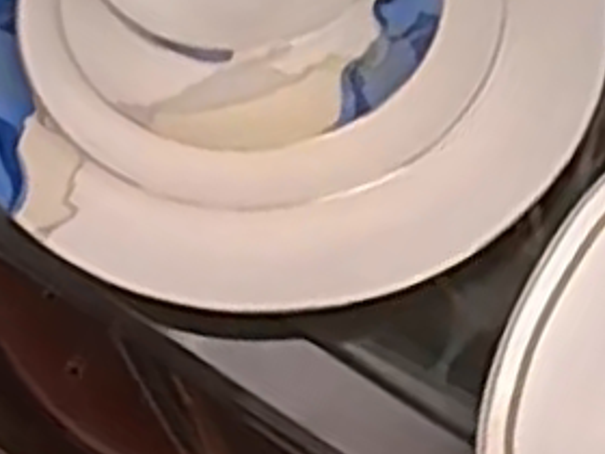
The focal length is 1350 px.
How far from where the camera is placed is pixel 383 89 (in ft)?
1.686

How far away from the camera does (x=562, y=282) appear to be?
0.496m

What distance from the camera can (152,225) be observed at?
0.528m

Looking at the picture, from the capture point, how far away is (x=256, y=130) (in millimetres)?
528

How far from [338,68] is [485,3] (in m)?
0.063

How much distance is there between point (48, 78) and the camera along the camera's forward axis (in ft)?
1.737

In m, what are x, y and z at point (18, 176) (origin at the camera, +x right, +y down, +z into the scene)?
(-0.110, -0.019, 0.534)

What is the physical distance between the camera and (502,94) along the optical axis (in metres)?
0.522

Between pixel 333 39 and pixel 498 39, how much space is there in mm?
64

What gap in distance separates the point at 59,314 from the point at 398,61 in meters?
0.413

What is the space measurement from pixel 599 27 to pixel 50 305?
1.481 ft

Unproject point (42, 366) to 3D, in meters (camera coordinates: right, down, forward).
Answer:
(-0.163, 0.088, 0.859)

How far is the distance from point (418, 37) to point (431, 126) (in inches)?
1.38

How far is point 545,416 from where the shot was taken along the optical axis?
0.473 metres

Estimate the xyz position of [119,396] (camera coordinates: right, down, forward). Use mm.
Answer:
(-113, 106, 844)

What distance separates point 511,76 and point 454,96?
0.024m

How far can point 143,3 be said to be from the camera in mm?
506

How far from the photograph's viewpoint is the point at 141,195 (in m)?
0.529
